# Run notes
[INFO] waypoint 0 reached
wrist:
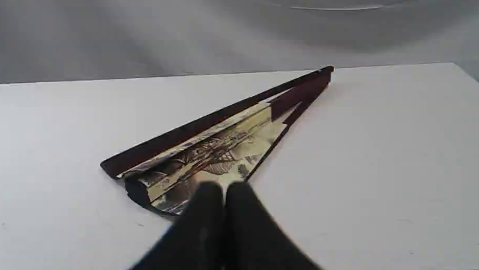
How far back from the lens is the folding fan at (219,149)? About 0.49 metres
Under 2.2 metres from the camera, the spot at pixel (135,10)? Yes
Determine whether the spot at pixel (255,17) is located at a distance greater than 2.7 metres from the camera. No
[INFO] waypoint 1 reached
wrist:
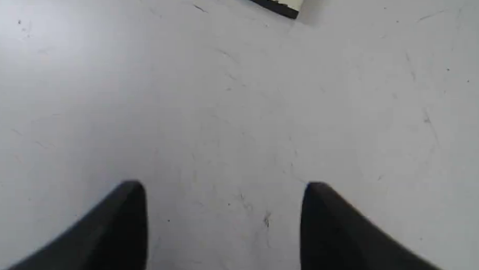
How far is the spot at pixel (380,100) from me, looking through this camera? About 0.26 metres
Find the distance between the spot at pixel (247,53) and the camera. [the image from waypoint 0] About 1.39 metres
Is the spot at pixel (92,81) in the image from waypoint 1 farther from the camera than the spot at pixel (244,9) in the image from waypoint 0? No
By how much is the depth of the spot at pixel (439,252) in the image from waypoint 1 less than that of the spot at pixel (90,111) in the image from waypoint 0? 0.34 metres
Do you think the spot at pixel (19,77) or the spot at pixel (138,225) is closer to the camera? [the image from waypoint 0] The spot at pixel (138,225)
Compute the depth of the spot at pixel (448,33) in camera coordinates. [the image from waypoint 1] About 0.25 metres
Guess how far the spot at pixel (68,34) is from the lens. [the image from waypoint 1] About 0.29 metres
